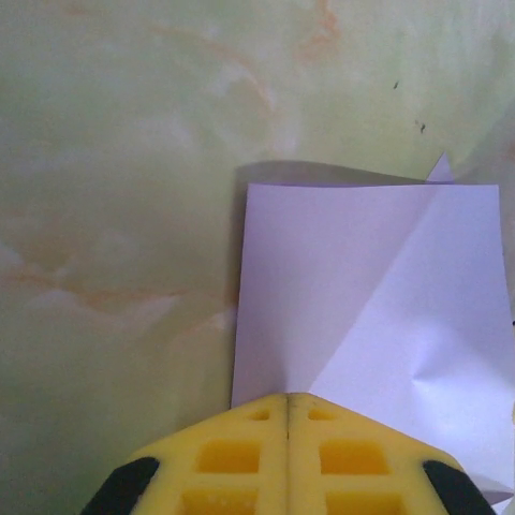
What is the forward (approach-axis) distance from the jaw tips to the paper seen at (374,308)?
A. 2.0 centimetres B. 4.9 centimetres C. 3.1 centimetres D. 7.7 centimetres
A.
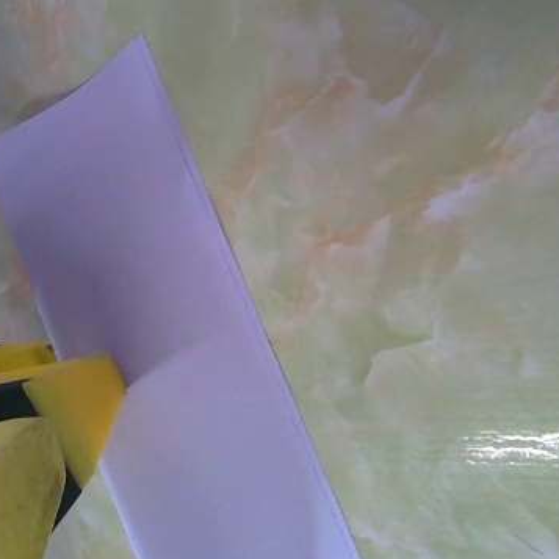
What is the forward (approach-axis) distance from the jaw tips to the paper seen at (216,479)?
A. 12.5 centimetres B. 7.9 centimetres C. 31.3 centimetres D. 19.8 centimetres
B.
